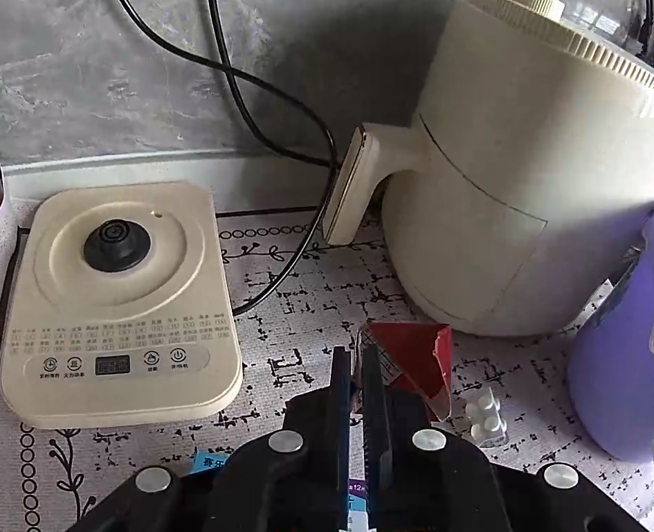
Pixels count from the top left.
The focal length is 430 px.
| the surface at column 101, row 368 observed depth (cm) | 24.0 |
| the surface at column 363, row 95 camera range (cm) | 39.7 |
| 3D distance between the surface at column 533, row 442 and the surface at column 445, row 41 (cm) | 32.3 |
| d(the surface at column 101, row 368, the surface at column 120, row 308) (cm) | 5.0 |
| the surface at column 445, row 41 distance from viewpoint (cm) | 29.0 |
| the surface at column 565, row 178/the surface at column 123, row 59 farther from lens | surface at column 123, row 59 |
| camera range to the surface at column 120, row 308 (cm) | 27.5 |
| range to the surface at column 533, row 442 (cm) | 28.5 |
